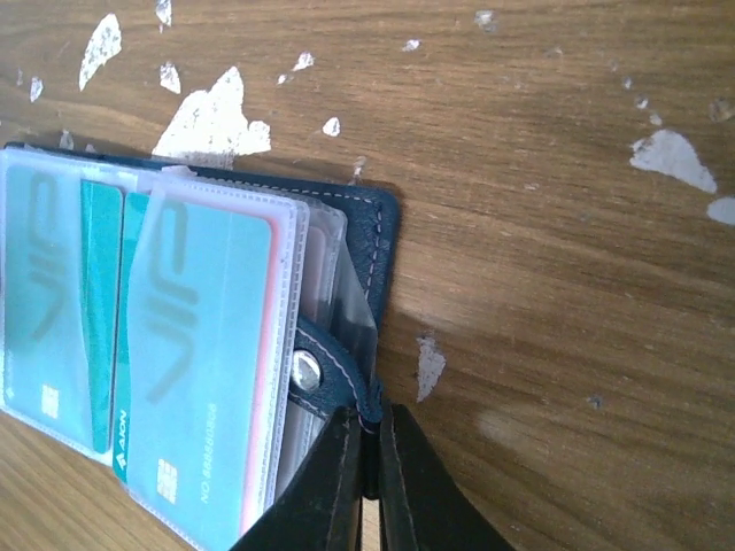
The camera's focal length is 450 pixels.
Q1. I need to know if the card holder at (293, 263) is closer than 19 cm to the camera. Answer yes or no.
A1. Yes.

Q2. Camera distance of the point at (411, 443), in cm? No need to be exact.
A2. It's 7 cm away.

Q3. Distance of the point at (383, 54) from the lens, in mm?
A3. 97 mm or so.

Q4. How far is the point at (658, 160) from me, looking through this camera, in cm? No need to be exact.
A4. I'd estimate 7 cm.

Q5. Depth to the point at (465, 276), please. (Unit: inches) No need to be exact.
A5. I'd estimate 4 in.

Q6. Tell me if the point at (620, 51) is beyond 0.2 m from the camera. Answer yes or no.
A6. No.

